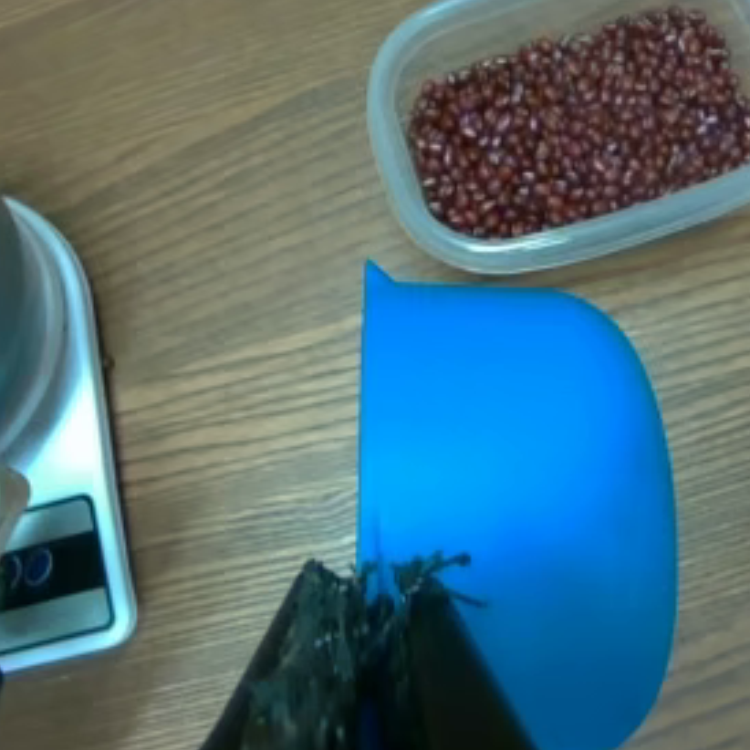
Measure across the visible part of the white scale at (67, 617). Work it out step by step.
True size ≈ 18.2 cm
Edge pixels: (55, 661), (61, 237)
Apparent size = √((61 − 55)² + (661 − 237)²) = 424 px
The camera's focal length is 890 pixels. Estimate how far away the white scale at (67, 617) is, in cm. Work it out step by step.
Distance from the camera = focal length × true size ÷ apparent size = 890 × 18.2 ÷ 424 = 38.2 cm
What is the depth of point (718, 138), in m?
0.35
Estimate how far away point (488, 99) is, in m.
0.37
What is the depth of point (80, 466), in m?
0.38
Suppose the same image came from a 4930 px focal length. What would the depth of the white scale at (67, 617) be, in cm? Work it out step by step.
Distance from the camera = focal length × true size ÷ apparent size = 4930 × 18.2 ÷ 424 = 211.6 cm
